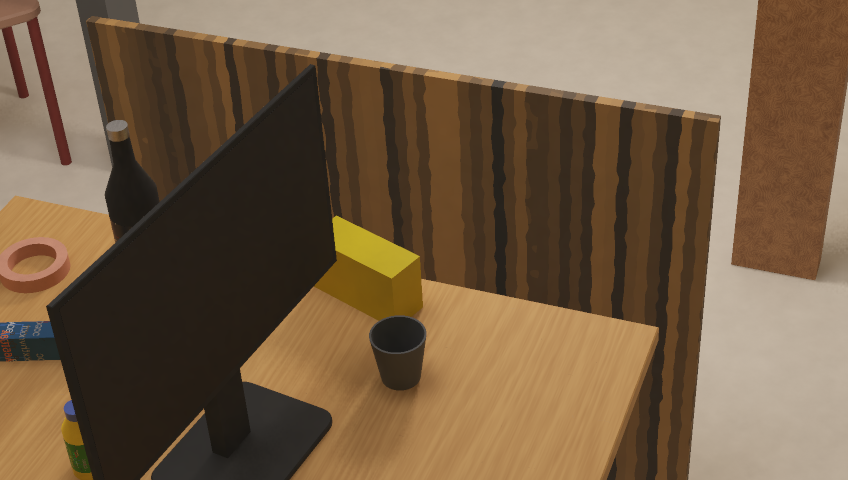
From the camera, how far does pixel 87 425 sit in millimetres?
1652

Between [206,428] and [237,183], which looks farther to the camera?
[206,428]

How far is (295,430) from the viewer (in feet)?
6.611

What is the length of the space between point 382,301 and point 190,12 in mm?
2495

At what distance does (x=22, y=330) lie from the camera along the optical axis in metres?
2.152

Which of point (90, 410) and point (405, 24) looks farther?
point (405, 24)

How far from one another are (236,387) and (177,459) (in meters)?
0.134

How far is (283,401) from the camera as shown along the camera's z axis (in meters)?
2.060

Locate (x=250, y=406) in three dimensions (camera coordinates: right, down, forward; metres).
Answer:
(-0.240, 0.231, 2.056)

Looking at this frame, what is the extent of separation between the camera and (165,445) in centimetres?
181.1

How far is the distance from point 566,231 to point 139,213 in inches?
29.52

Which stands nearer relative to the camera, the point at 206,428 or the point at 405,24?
the point at 206,428

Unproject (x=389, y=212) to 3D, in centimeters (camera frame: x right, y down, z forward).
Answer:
(-6.1, -4.9, 263.6)

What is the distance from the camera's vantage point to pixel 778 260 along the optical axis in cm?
334.5

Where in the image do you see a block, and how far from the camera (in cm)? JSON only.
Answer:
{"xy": [372, 273], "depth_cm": 214.5}

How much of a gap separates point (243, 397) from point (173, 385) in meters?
0.197

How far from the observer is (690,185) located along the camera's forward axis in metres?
2.367

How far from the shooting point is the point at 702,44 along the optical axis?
416.5 centimetres
